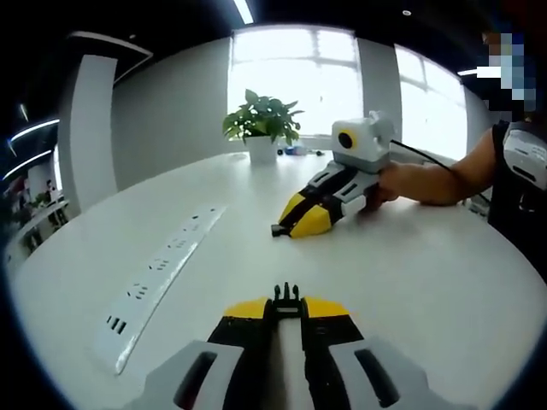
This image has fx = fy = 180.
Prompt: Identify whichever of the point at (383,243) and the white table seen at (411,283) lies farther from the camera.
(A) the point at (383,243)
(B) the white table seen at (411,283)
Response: (A) the point at (383,243)

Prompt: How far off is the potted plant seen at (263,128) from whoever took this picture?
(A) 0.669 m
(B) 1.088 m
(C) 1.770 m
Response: (A) 0.669 m

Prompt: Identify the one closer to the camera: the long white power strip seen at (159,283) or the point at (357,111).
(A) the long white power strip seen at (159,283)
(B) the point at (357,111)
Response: (A) the long white power strip seen at (159,283)

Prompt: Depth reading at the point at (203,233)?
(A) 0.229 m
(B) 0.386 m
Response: (A) 0.229 m

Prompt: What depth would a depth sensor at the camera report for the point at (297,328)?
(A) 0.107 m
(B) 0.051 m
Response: (A) 0.107 m

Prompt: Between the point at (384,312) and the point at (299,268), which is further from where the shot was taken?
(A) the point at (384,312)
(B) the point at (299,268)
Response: (B) the point at (299,268)

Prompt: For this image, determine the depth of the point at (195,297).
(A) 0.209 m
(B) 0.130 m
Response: (B) 0.130 m

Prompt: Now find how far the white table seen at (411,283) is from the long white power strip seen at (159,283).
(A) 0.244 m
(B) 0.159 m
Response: (A) 0.244 m

